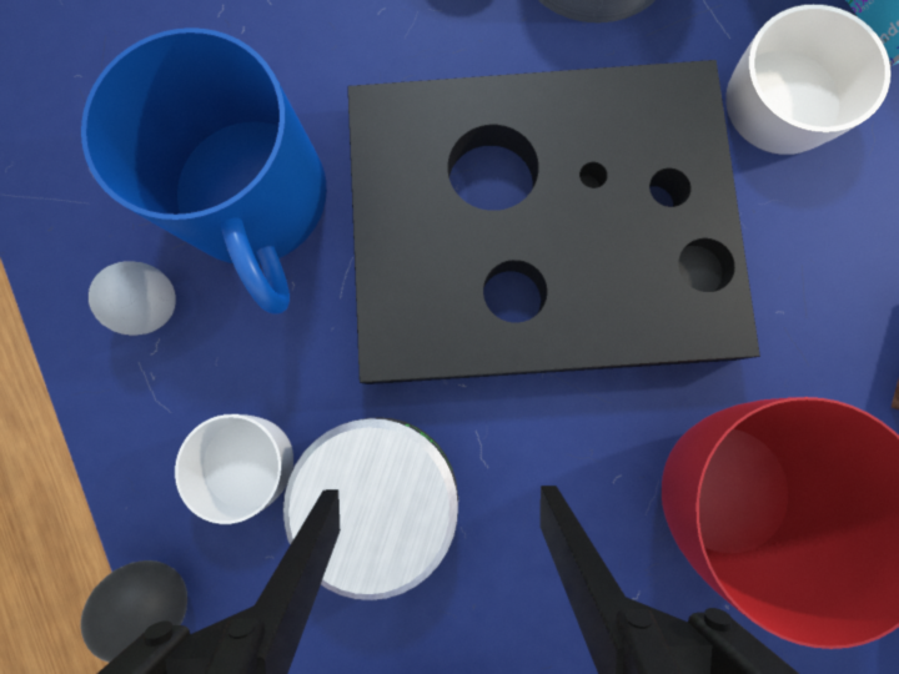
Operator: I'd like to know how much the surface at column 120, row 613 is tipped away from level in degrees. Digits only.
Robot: 22
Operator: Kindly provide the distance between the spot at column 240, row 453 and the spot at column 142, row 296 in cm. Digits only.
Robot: 9.7
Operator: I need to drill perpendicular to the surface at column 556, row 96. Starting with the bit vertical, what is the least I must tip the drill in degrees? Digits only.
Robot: 0
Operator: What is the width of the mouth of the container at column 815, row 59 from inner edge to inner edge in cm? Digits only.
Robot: 6.9
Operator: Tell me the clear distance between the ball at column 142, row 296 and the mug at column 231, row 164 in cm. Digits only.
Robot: 2.1
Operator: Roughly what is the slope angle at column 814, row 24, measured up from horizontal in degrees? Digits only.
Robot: 86
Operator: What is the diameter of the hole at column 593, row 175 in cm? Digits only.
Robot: 1.5
